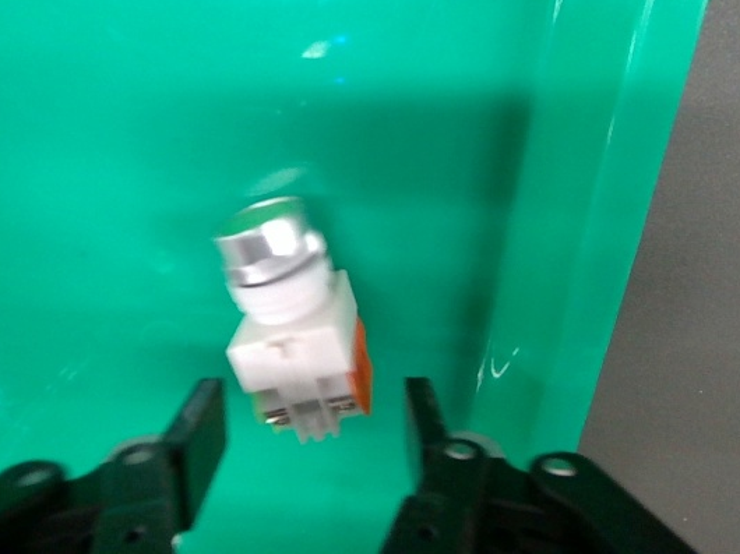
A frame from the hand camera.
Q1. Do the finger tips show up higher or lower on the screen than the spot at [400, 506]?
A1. higher

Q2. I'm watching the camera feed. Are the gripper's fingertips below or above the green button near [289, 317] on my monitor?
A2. below

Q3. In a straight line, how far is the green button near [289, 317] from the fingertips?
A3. 44 mm

